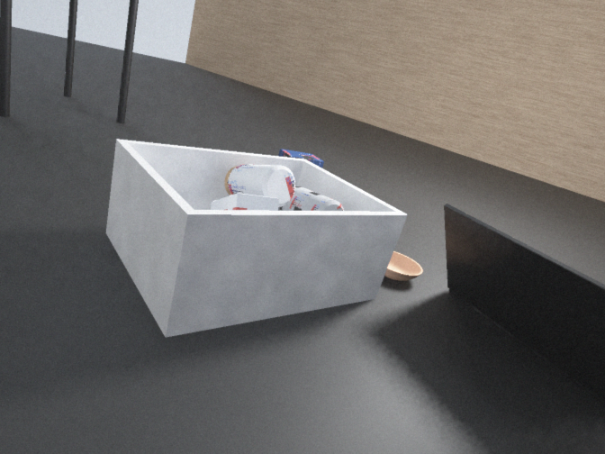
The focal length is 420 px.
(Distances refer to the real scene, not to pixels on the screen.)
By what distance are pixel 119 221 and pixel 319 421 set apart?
17.17 inches

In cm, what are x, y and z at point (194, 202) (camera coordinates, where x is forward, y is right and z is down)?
(79.8, -20.7, -4.8)

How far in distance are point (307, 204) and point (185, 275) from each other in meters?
0.299

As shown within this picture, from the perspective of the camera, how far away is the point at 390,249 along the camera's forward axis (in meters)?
0.738

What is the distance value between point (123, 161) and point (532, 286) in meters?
0.674

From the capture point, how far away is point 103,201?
85.4 cm

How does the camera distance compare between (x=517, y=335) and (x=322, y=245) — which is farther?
(x=517, y=335)

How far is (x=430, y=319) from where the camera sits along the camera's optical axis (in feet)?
2.515

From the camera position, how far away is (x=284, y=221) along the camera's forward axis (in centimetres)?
56.0

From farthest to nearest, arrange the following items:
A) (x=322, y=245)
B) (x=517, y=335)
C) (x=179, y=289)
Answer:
(x=517, y=335) → (x=322, y=245) → (x=179, y=289)

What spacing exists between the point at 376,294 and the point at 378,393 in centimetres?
25.5

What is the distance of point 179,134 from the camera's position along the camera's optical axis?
1604mm

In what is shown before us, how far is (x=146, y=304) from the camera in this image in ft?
1.891

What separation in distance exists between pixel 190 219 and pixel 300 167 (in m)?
0.474

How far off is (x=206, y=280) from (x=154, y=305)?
0.295 feet

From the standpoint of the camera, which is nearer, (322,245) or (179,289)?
(179,289)

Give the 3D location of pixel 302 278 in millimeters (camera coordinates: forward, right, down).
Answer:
(635, -1, 78)

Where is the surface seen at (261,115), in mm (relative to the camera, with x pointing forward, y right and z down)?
(2753, -274, -731)

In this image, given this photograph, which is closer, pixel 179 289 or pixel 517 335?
pixel 179 289

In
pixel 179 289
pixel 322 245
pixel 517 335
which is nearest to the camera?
pixel 179 289

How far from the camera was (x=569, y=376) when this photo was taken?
2.307ft

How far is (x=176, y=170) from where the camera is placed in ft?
2.453

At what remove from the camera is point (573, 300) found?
618mm
